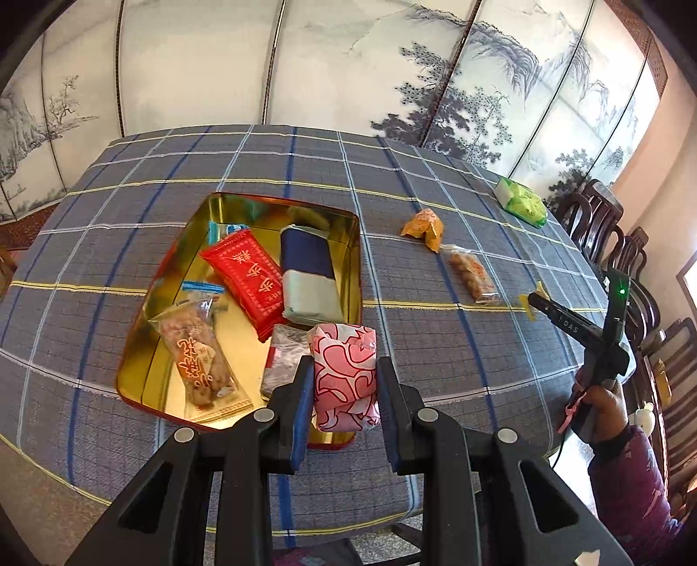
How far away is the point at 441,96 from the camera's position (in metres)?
0.612

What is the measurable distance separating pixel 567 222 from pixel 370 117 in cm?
114.3

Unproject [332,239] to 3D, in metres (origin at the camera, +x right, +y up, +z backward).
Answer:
(-0.018, 0.068, -0.317)

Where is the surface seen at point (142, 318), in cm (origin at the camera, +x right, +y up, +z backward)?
(-16.2, -1.7, -16.7)

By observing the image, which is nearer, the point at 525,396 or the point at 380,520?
the point at 380,520

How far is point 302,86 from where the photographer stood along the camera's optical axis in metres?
0.571

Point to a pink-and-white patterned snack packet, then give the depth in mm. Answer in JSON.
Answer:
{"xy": [344, 375], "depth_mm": 114}

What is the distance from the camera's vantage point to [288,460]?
6.1 centimetres

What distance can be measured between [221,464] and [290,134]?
617 millimetres

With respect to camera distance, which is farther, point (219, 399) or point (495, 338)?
point (495, 338)

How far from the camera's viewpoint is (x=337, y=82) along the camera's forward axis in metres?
0.571

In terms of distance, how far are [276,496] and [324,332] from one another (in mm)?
146

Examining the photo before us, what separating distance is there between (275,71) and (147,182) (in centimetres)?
48.2

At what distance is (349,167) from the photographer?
46.2 cm

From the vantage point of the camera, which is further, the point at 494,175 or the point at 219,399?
the point at 494,175

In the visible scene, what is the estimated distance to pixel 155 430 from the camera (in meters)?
0.158

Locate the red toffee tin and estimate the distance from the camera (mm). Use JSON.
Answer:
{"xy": [355, 261], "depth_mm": 262}

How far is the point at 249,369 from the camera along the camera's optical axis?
0.215m

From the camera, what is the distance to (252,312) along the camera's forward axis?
0.230m
